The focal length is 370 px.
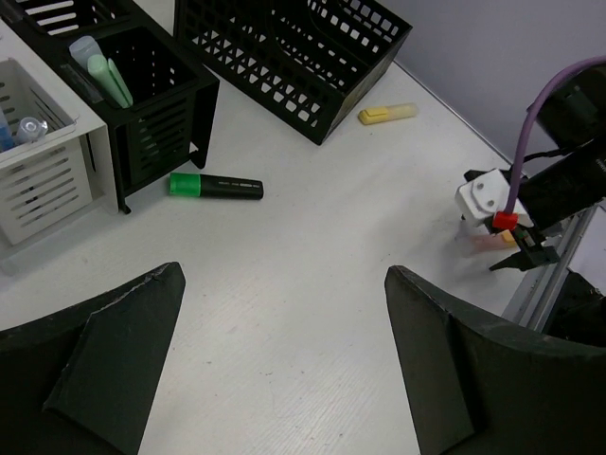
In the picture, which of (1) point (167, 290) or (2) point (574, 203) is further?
(2) point (574, 203)

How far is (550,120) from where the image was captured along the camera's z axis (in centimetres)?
35.2

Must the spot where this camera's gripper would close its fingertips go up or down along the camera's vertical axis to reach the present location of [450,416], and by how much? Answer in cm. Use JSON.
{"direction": "down", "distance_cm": 2.7}

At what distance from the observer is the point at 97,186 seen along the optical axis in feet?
1.132

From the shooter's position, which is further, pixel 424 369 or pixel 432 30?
pixel 432 30

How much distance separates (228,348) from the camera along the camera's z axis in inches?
13.81

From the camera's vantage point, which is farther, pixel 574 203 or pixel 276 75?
pixel 276 75

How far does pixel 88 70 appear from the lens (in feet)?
0.959

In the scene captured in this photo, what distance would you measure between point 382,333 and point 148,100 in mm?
323

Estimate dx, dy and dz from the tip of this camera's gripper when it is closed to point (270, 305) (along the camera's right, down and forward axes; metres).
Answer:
(-0.021, 0.060, 0.234)

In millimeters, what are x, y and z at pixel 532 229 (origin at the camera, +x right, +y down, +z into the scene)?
(249, -1, 387)

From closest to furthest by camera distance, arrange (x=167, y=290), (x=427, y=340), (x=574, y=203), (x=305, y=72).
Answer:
(x=427, y=340), (x=167, y=290), (x=574, y=203), (x=305, y=72)

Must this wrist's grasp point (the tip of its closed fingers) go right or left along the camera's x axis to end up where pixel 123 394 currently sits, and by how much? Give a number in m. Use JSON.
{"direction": "left", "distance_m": 0.042}

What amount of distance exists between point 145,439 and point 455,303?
0.974 feet

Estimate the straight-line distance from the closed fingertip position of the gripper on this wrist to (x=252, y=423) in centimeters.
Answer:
23.6

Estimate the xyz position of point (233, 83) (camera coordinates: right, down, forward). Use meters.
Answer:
(-0.088, -0.207, 0.520)

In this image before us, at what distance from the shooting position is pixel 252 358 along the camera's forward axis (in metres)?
0.353

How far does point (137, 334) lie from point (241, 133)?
1.332ft

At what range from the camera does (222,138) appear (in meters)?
0.469

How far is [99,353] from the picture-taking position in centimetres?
9.0

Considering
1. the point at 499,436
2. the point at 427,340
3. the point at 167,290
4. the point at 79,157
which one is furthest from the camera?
the point at 79,157

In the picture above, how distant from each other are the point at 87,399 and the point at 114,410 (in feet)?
0.048

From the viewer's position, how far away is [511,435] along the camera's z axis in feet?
0.216

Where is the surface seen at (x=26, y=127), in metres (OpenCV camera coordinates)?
(-0.173, -0.067, 0.236)

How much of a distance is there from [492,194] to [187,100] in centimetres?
30.2

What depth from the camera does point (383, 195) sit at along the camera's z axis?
508 millimetres

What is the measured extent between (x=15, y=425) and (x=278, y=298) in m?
0.328
